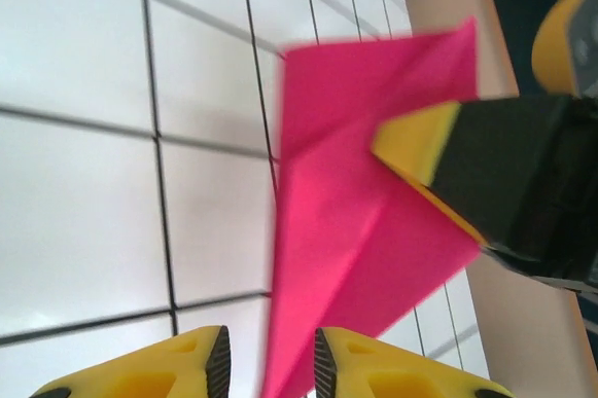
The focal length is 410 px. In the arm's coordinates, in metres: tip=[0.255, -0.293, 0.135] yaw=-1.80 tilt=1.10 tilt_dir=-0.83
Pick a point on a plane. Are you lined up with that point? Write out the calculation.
Plane: at (351, 227)
Where the gripper would land if it went straight down: (51, 347)
Offset right in the image ≈ 0.081 m
Offset up in the image ≈ 0.052 m
Image right, in the arm's axes = (cos(yaw), sin(yaw)) = (cos(-1.80), sin(-1.80)) = (-0.227, -0.974)
Image up, in the arm's axes = (-sin(yaw), cos(yaw)) = (0.974, -0.227)
Move = offset right × image right + offset up × image up = 0.081 × (-0.227, -0.974) + 0.052 × (0.974, -0.227) = (0.032, -0.091) m
Target = tip + move = (0.255, -0.293) + (0.032, -0.091) = (0.287, -0.384) m
Distance to move = √(0.032² + (-0.091)²) = 0.096 m
Lined up (within 0.02 m)? 0.096 ≥ 0.02, so no
